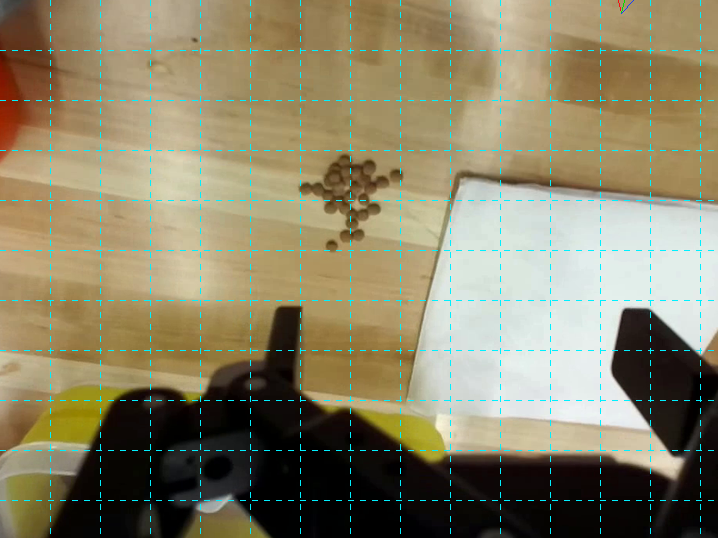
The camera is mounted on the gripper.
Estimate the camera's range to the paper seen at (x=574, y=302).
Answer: ~12.0 in
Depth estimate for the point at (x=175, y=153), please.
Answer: ~10.2 in
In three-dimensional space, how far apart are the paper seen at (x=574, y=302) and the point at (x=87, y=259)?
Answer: ~9.9 in
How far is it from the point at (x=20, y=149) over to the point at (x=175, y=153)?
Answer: ~2.7 in
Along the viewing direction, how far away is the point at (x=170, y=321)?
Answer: ~12.0 in
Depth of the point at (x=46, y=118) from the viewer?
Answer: ~9.8 in
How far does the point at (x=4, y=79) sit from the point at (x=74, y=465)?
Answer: ~7.0 in
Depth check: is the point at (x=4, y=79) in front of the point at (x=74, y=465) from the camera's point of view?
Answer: yep
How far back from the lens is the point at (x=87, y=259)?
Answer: ~11.2 in
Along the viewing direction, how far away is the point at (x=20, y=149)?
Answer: ~10.0 in
